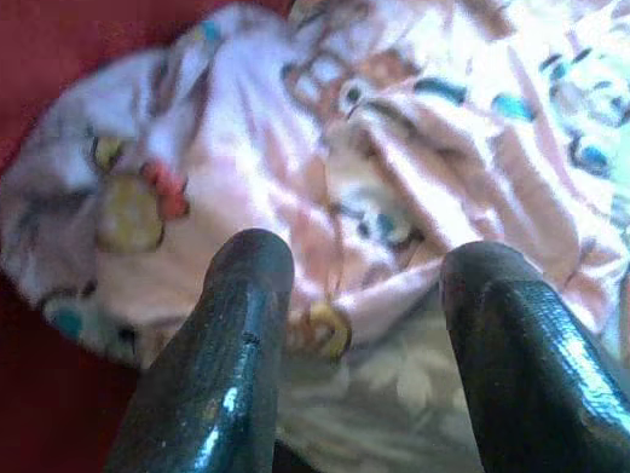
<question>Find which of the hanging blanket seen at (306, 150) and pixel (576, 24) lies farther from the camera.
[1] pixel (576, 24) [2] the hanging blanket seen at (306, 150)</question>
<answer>1</answer>
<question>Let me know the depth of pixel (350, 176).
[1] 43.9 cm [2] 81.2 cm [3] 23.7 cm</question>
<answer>1</answer>
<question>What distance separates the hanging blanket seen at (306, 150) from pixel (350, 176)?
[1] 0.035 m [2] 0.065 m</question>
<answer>2</answer>
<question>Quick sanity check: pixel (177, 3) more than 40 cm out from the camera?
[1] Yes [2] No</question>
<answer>1</answer>
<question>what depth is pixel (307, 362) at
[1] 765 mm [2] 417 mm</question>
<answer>2</answer>
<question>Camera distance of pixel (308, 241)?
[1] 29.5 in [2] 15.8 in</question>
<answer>2</answer>
